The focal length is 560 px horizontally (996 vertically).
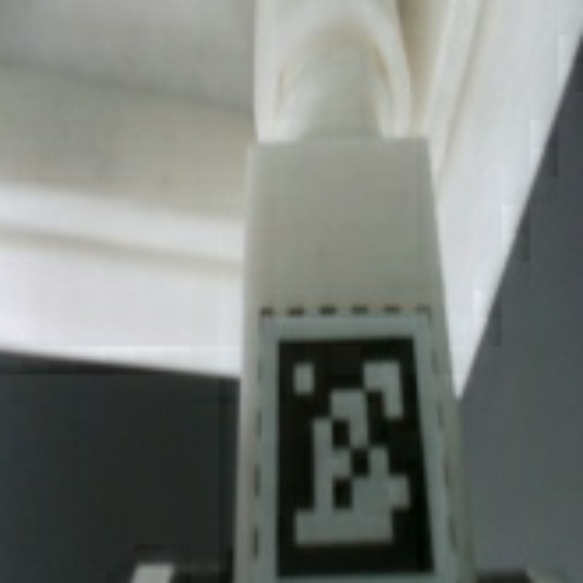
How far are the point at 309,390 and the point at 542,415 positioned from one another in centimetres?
17.3

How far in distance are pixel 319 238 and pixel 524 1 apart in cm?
6.1

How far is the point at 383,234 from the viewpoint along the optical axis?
0.076 meters

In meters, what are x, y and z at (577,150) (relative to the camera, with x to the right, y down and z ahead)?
(0.084, -0.023, 0.162)

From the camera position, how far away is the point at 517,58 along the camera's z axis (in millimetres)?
115

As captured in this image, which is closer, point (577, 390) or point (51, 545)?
point (577, 390)

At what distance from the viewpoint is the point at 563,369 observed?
0.203m

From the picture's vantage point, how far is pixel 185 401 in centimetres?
20.2

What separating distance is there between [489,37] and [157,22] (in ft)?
0.253

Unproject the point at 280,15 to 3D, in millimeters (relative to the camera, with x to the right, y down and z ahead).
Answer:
(-2, -27, 99)

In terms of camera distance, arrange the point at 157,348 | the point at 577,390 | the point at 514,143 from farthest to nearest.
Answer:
the point at 577,390 > the point at 157,348 > the point at 514,143

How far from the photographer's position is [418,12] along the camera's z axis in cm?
12.8

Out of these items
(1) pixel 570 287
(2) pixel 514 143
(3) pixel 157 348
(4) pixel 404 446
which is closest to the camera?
(4) pixel 404 446

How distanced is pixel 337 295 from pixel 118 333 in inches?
3.37

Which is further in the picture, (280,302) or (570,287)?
(570,287)

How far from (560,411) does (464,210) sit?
110 millimetres

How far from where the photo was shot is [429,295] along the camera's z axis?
2.91 inches

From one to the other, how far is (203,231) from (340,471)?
0.072 meters

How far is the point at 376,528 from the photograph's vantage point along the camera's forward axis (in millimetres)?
65

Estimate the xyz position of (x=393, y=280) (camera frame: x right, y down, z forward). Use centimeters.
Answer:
(1.4, -0.1, 7.4)

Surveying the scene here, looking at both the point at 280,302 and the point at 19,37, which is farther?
the point at 19,37

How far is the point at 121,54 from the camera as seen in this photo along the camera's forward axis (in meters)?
0.141

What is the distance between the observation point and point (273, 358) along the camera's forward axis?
0.071m
